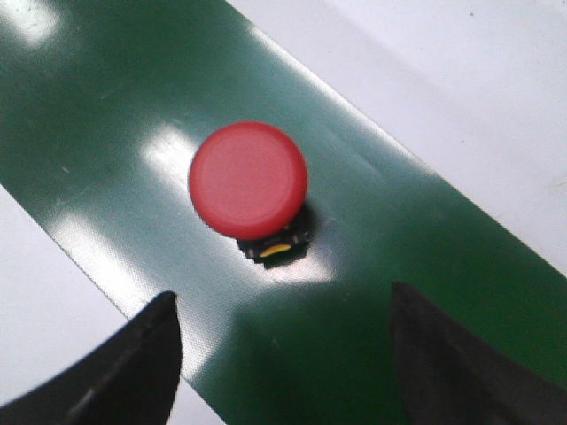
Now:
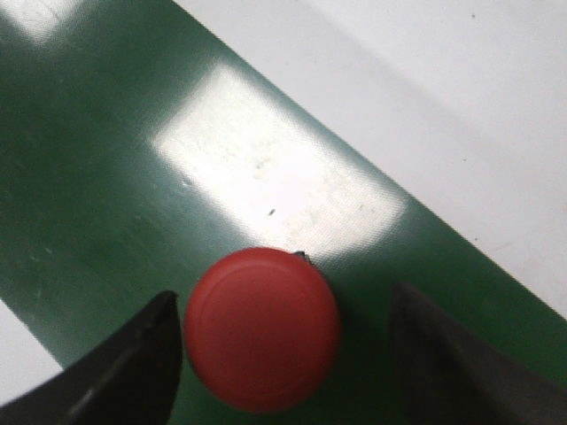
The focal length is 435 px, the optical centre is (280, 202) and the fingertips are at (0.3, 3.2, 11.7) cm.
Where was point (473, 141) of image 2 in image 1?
[470, 125]
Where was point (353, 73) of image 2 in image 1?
[364, 63]
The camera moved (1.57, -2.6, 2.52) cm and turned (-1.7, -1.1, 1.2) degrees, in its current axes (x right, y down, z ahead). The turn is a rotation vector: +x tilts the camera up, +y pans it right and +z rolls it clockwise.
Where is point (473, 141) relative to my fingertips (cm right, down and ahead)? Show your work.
In image 1: (470, 125)
Lens distortion: small
With the camera's turn undone = (470, 125) rotated by (1.7, 1.1, -1.2) degrees = (479, 107)
Parallax in y = 107 - 141 = -34 px
Pixels from centre = 107 - 202 = -95 px
Depth = (focal length * move down - pixels from centre * move ahead) / parallax = (435 * (-2.6) - (-95) * 2.52) / (-34) = (-1131 - (-239.4)) / (-34) = -891.6 / (-34) = 26.2 cm
Right of the camera = (x - centre x) * depth / focal length = (473 - 280) * 26.2 / 435 = 11.6 cm
Down from the camera = (y - centre y) * depth / focal length = (141 - 202) * 26.2 / 435 = -3.7 cm
From the fingertips = (right, down, depth) - fingertips = (11.6, -3.7, 26.2) - (0.3, 3.2, 11.7) = (11.3, -6.9, 14.5) cm
Between the fingers? no
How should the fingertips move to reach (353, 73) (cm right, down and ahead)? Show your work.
In image 1: (364, 63)
Lens distortion: small
With the camera's turn undone = (364, 63) rotated by (1.7, 1.1, -1.2) degrees = (370, 46)
Parallax in y = 46 - 73 = -27 px
Pixels from centre = 46 - 202 = -156 px
Depth = (focal length * move down - pixels from centre * move ahead) / parallax = (435 * (-2.6) - (-156) * 2.52) / (-27) = (-1131 - (-393.12)) / (-27) = -737.88 / (-27) = 27.3 cm
Right of the camera = (x - centre x) * depth / focal length = (353 - 280) * 27.3 / 435 = 4.6 cm
Down from the camera = (y - centre y) * depth / focal length = (73 - 202) * 27.3 / 435 = -8.1 cm
From the fingertips = (right, down, depth) - fingertips = (4.6, -8.1, 27.3) - (0.3, 3.2, 11.7) = (4.3, -11.3, 15.6) cm
Between the fingers? no
